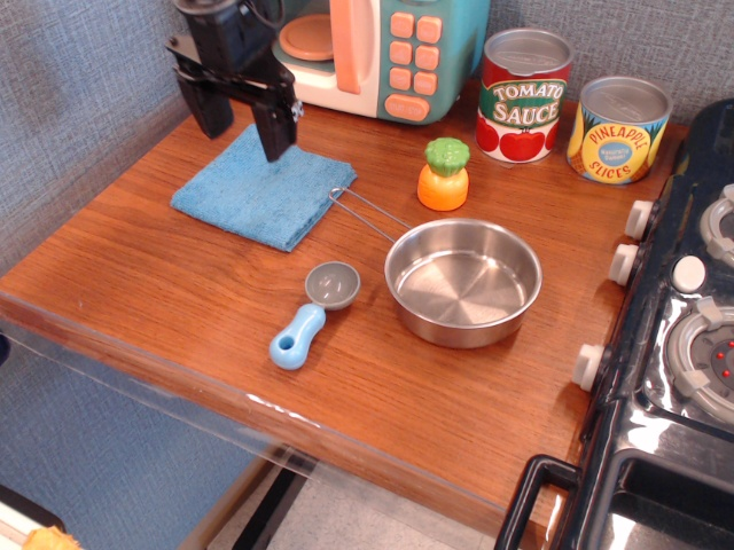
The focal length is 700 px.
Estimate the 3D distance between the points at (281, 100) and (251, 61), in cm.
3.0
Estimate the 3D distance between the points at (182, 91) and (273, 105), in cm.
7.7
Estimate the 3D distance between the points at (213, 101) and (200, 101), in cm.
1.3
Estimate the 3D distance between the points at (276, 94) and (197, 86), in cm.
6.6
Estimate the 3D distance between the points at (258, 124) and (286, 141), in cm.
3.3
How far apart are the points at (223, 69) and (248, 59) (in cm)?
1.7
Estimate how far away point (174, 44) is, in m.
0.456
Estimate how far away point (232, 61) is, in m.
0.423
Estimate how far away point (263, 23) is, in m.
0.433
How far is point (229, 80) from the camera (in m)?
0.455
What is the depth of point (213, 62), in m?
0.429
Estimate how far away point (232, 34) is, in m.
0.414
